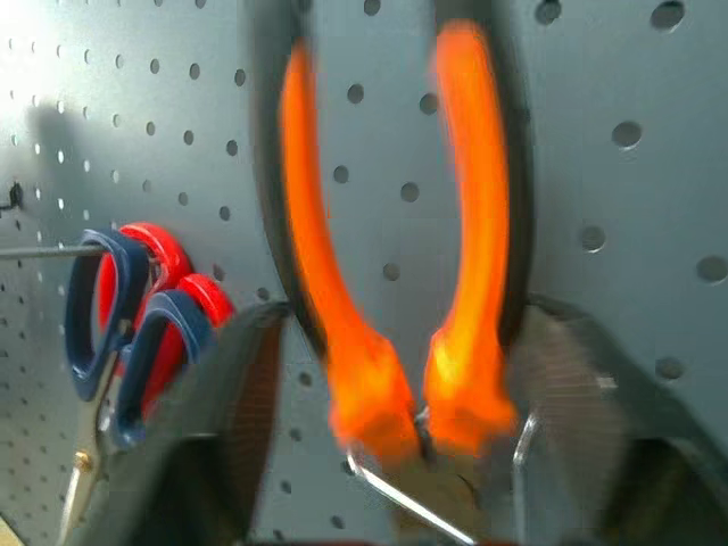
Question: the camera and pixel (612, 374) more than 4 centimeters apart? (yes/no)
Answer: yes

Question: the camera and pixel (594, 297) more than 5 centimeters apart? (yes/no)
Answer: yes

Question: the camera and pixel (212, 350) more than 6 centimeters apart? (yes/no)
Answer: yes

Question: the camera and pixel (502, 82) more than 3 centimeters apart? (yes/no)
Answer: yes

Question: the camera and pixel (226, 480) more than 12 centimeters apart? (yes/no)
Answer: no

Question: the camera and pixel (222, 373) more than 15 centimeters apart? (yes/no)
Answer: no

